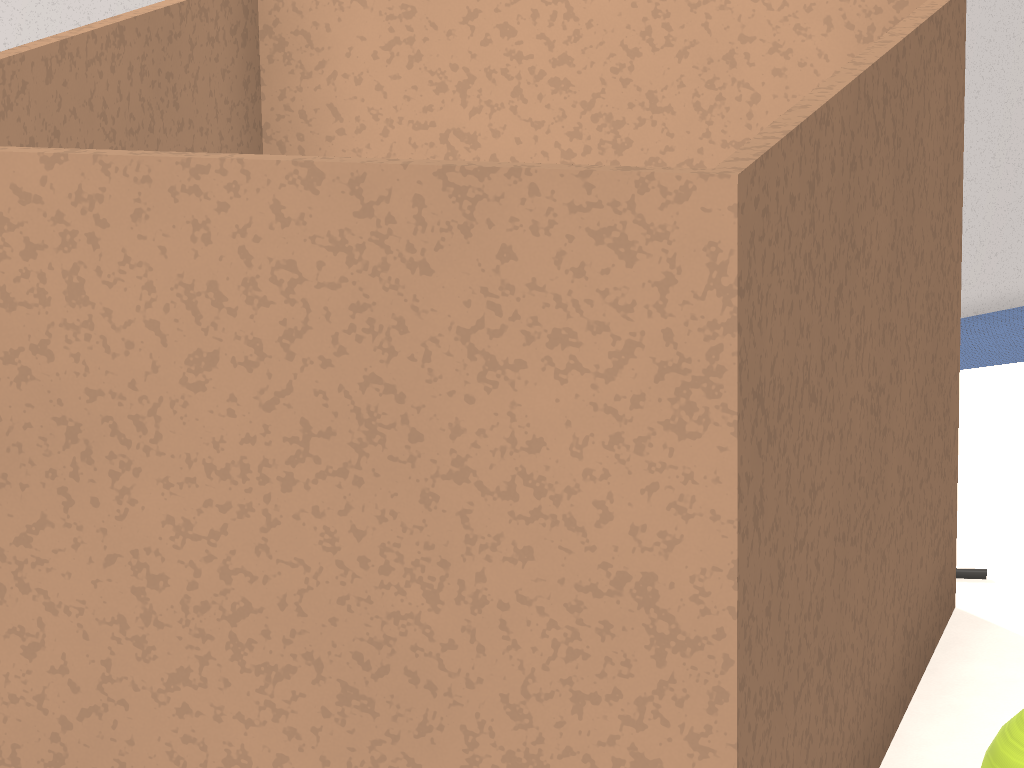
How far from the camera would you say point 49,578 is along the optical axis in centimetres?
79.0

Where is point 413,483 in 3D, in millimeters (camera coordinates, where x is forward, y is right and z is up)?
(757, -24, -24)

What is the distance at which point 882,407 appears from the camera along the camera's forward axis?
940 millimetres

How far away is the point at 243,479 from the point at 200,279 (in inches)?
1.97

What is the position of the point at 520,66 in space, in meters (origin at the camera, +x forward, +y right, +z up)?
(1.115, 0.003, 0.112)

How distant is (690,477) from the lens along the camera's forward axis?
2.421 feet

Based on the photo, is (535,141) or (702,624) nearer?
(702,624)

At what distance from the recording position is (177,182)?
75.6cm

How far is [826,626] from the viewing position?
2.834 ft

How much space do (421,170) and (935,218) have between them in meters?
0.330

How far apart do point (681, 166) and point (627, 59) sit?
4.2 cm

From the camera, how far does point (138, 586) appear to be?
78.4 centimetres

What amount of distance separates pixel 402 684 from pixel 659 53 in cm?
38.8

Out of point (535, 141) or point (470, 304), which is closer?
point (470, 304)

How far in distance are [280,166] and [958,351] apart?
0.411 meters

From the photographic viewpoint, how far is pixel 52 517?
0.786 meters

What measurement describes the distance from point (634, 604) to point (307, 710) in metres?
0.089

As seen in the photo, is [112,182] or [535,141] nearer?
[112,182]

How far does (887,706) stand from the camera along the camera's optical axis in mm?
979

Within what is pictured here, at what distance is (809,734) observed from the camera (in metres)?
0.846

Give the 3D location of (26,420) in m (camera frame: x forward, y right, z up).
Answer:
(0.781, -0.120, -0.009)
